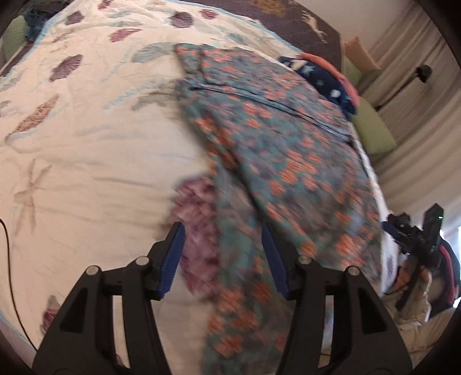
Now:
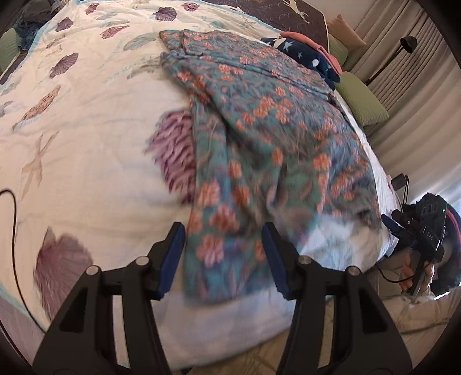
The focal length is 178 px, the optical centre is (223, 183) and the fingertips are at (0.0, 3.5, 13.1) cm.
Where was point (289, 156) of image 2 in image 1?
[312, 233]
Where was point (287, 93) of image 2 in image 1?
[313, 142]
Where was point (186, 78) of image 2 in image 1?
[207, 127]
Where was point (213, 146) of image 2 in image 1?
[241, 241]
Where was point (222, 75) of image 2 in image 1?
[247, 118]
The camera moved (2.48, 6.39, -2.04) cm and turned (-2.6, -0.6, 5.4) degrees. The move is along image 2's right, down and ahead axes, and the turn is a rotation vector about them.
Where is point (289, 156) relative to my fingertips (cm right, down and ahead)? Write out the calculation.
In image 1: (312, 233)
Lens distortion: too large to triangulate
Estimated depth ≈ 17.1 cm
Right of the camera ≈ 6.7 cm
Down from the camera ≈ -2.7 cm
Offset = (right, down, depth) − fingertips = (6.7, -2.7, 17.1) − (0.0, 3.5, 13.1) = (6.7, -6.2, 4.0) cm
Between the fingers? no
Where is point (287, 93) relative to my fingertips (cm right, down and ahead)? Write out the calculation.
In image 1: (313, 142)
Lens distortion: too large to triangulate
Estimated depth ≈ 25.4 cm
Right of the camera ≈ 10.7 cm
Down from the camera ≈ -15.0 cm
Offset = (right, down, depth) − fingertips = (10.7, -15.0, 25.4) − (0.0, 3.5, 13.1) = (10.7, -18.5, 12.3) cm
Between the fingers? no
